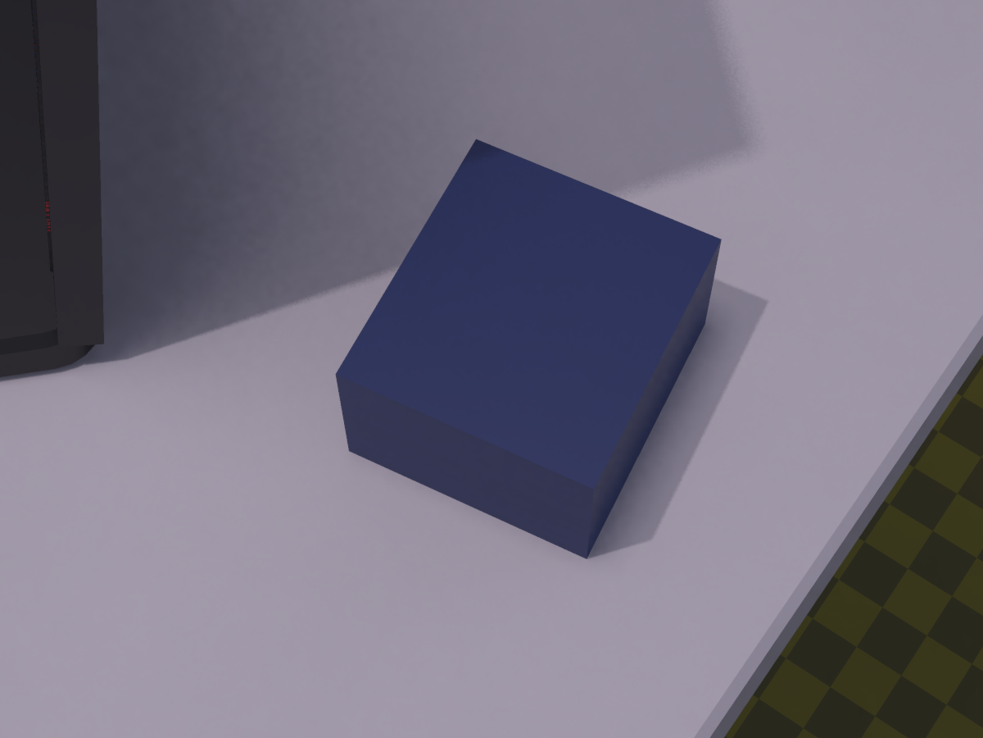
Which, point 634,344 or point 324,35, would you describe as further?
point 324,35

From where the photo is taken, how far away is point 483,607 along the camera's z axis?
1.059 feet

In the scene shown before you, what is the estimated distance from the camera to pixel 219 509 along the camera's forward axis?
13.05 inches

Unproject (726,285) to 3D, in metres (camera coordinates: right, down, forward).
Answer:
(0.044, -0.016, 0.352)

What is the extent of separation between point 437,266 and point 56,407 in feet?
0.253

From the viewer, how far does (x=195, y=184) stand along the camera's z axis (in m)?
0.363

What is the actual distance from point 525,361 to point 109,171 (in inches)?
4.05

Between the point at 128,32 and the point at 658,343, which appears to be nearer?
the point at 658,343

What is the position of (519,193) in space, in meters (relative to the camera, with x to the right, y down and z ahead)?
(0.005, -0.030, 0.326)

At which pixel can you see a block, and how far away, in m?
[527,345], 0.312 m

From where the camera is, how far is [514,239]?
1.055 ft

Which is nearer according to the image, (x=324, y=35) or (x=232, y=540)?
(x=232, y=540)

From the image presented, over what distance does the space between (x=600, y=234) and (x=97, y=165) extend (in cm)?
8.6

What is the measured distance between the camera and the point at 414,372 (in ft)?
1.017

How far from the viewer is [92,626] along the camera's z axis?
32.2 cm

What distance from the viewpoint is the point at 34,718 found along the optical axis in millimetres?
314

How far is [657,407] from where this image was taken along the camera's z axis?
33.3 centimetres

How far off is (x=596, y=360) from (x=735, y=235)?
59 mm
